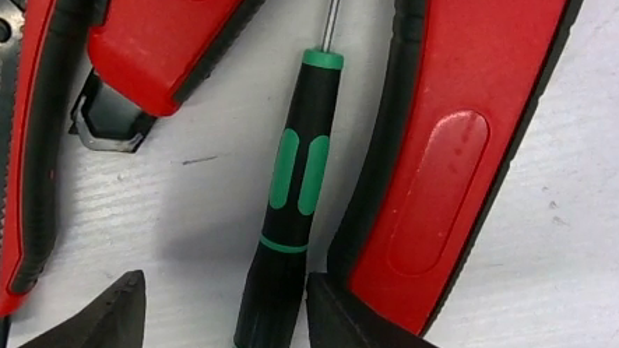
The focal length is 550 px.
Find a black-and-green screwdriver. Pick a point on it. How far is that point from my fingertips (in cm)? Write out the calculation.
Where the fingertips would meet: pixel (222, 290), depth ≈ 14.9 cm
Black-and-green screwdriver: pixel (282, 242), depth ≈ 14.1 cm
Ahead = object depth - fingertip depth = 14.1 - 14.9 = -0.8 cm
Right of the fingertips ≈ 1.5 cm
Down from the fingertips ≈ -1.3 cm
Total distance = √(ahead² + right² + down²) = √((-0.8)² + 1.5² + (-1.3)²) = 2.1 cm
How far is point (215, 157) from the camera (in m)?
0.148
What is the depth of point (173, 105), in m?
0.131
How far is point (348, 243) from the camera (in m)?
0.139
